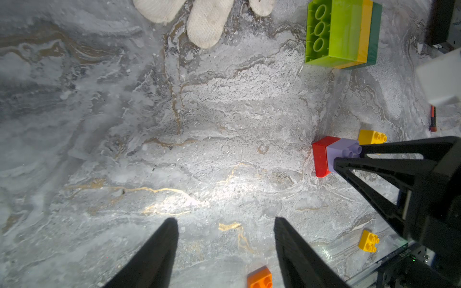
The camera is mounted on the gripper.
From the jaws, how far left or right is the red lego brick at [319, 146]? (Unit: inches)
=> right 4.8
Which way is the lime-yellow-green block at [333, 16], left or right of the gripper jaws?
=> right
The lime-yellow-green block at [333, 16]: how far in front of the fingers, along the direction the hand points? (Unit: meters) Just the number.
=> 0.141
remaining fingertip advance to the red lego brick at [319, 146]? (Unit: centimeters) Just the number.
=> 12.1
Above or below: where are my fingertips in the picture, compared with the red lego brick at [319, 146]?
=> below
